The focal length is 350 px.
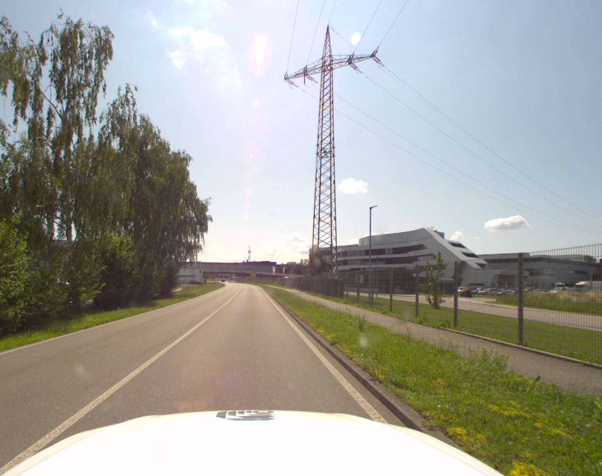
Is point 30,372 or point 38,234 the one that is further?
point 38,234

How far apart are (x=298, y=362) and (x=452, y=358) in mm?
2619

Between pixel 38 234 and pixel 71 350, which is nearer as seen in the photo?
pixel 71 350

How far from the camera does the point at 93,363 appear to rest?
18.6 feet

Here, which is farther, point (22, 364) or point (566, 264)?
point (566, 264)

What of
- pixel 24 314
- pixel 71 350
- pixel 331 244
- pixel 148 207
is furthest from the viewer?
pixel 331 244

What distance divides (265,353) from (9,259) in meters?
7.50

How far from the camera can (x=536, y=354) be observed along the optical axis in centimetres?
744

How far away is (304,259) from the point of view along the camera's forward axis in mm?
49103

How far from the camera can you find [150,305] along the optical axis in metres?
19.3

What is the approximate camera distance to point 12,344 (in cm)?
703

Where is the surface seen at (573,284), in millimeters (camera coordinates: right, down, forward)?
(4850, 886, 7338)

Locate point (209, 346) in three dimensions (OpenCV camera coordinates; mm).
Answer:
(-2096, 2420, 7542)

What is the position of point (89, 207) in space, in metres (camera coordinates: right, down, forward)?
(-10.10, -1.48, 15.49)

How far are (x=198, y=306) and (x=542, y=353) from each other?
16.5 m

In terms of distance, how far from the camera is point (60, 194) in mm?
13943

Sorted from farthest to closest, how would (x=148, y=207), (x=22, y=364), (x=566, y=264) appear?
(x=148, y=207) > (x=566, y=264) > (x=22, y=364)

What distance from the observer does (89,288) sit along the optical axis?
16802 mm

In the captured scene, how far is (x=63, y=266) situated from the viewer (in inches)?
493

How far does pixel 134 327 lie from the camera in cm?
1067

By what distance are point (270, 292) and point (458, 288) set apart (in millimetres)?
27202

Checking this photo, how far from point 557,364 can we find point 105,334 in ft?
33.3

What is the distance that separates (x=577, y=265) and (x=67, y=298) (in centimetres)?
1578
